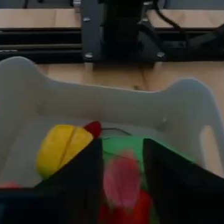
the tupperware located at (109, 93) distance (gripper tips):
11.0 centimeters
